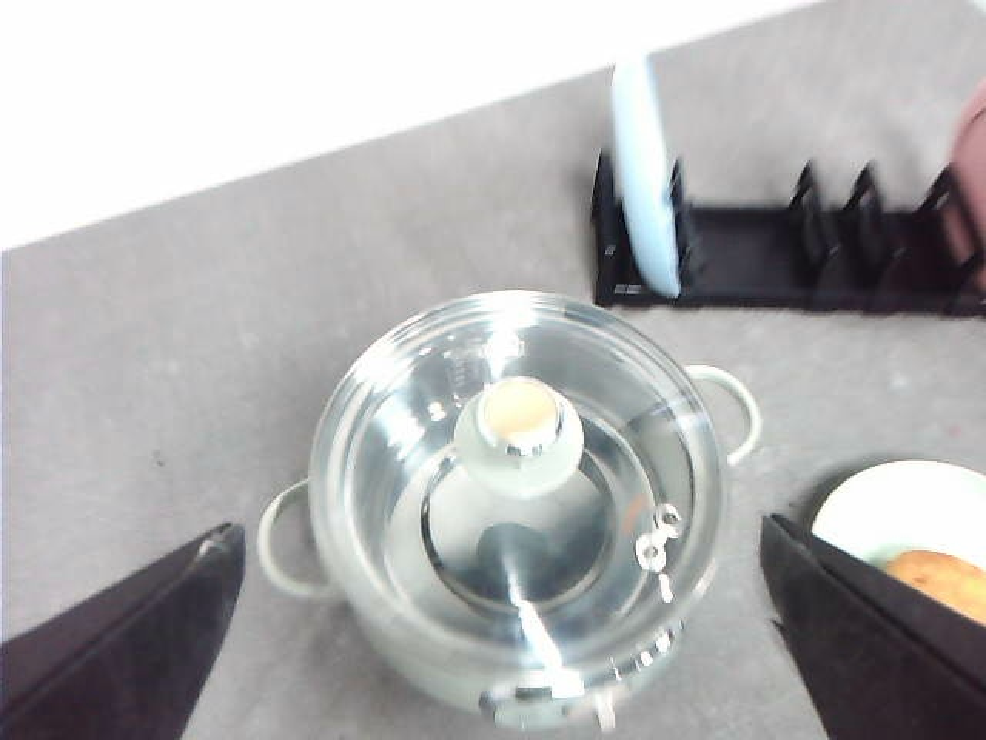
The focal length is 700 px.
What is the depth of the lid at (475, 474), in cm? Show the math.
Actual size ≈ 24.0 cm
Edges: (316, 438), (720, 531)
Apparent size = √((720 − 316)² + (531 − 438)²) = 415 px
Depth = focal length × actual size ÷ apparent size = 700 × 24.0 ÷ 415 = 40.5 cm
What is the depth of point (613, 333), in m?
0.472
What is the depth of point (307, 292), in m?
0.661
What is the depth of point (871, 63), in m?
0.850
